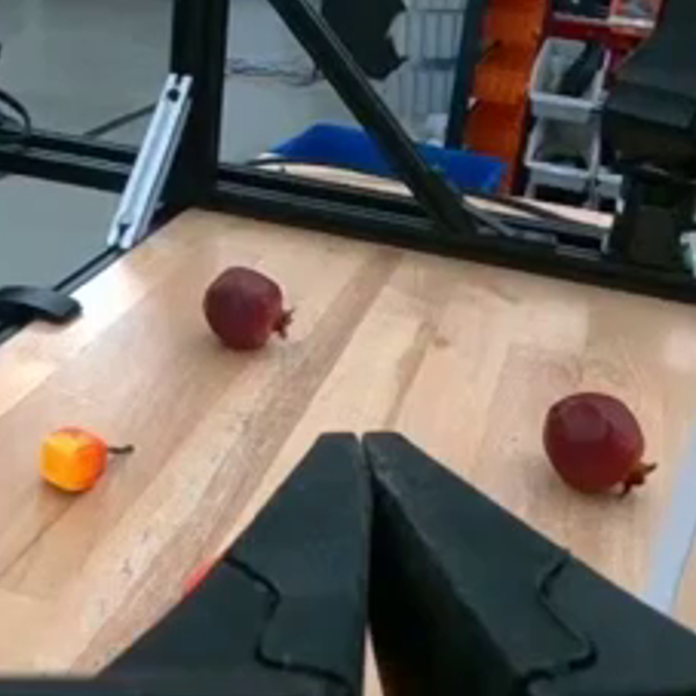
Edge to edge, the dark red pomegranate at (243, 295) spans 48 mm.
